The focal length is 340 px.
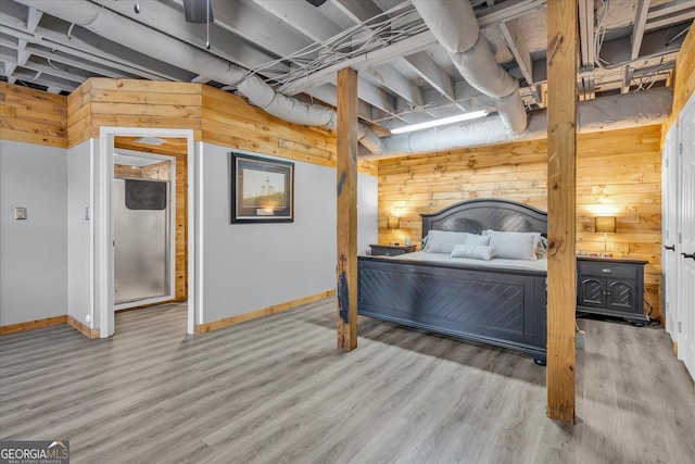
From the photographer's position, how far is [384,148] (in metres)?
5.60

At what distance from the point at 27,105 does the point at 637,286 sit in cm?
738

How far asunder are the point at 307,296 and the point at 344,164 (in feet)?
8.26

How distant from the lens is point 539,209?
4.95 m

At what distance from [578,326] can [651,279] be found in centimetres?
132

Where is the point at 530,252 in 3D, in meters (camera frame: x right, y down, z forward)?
(2.38, 0.27, 4.38)

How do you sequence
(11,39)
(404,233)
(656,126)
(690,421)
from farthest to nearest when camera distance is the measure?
(404,233) → (656,126) → (11,39) → (690,421)

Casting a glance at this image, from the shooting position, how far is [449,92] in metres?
3.99

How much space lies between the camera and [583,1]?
2312 millimetres

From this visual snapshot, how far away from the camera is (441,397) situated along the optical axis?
2.41 meters

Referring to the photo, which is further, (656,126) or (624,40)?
(656,126)

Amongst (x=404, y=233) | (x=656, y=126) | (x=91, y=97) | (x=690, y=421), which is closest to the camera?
(x=690, y=421)

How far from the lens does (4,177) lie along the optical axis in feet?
12.1

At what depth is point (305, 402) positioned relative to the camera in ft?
7.66

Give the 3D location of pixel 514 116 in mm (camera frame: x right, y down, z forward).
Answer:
(1934, -1335, 3896)

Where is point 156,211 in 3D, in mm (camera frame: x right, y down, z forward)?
(-2877, -311, 5070)

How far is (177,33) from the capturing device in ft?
8.71

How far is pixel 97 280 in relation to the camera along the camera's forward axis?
3635 millimetres

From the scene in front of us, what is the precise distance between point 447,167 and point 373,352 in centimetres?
389

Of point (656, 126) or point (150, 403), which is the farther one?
point (656, 126)

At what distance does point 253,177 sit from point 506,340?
335 cm

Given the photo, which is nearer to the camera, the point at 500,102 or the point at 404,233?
the point at 500,102

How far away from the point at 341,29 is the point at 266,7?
29.9 inches
